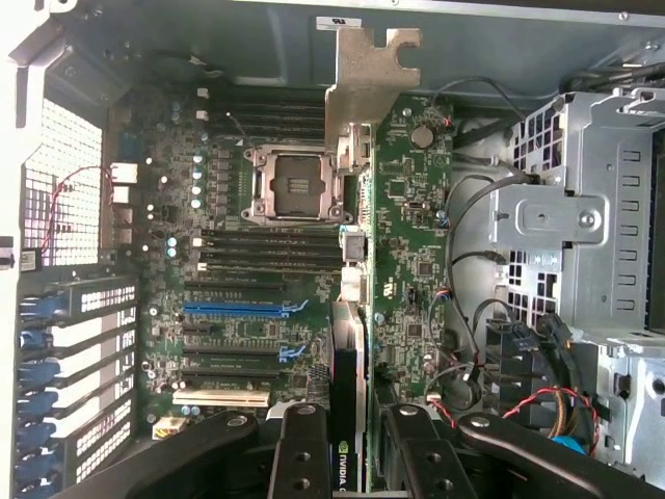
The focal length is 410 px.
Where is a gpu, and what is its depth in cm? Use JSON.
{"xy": [351, 343], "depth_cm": 13.5}
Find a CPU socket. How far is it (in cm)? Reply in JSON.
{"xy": [295, 186], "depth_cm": 37.9}
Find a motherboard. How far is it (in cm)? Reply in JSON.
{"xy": [249, 312], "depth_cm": 37.6}
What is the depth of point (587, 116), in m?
0.309
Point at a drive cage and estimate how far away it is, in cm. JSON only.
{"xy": [583, 230], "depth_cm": 30.9}
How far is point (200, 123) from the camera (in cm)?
37.6
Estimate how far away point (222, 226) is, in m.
0.379
